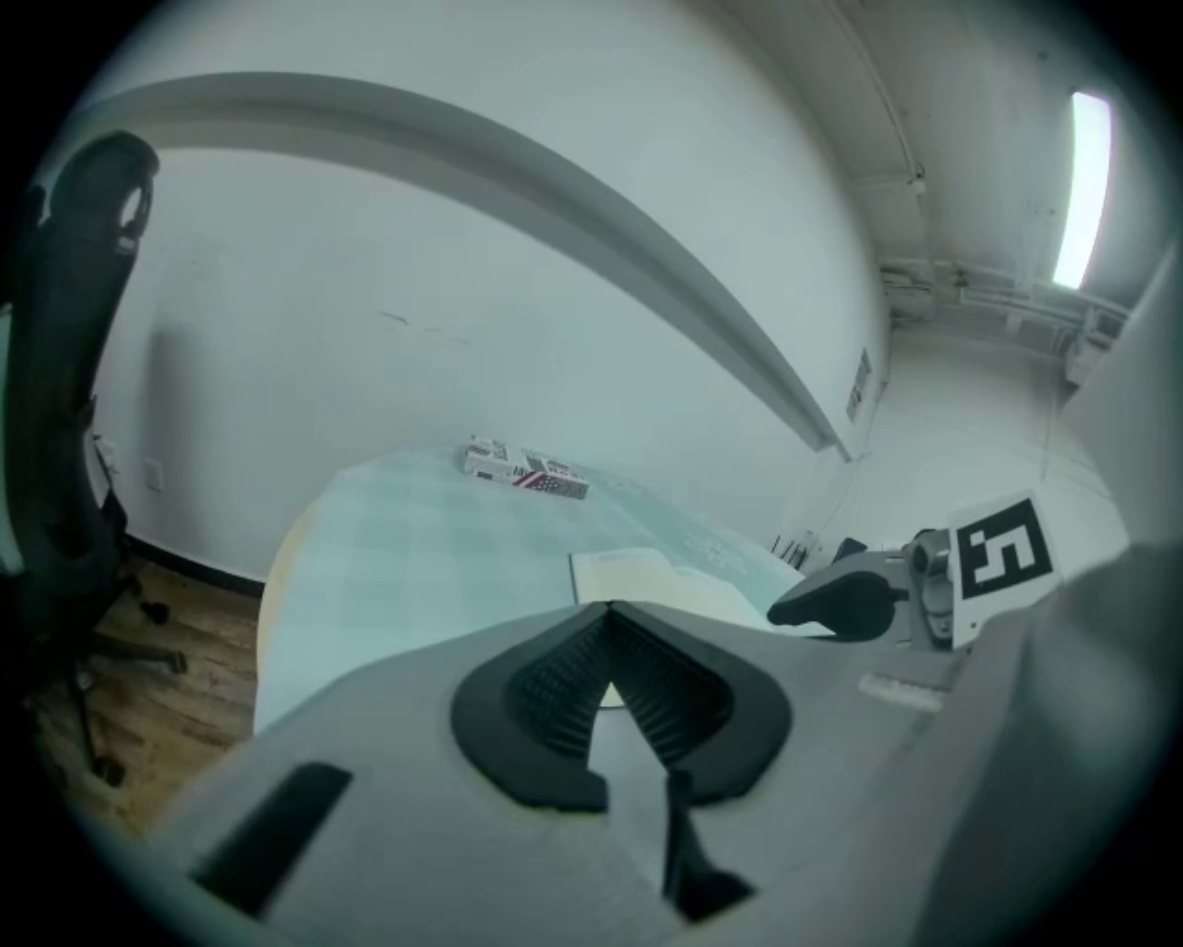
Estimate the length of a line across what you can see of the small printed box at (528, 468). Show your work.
Real size: about 24.7 cm
Endpoints: (467, 454), (586, 481)
Apparent size = sqrt((586 - 467)^2 + (481 - 454)^2) = 122 px
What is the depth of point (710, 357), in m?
1.078
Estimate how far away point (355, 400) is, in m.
0.582
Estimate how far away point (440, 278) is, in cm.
58.0
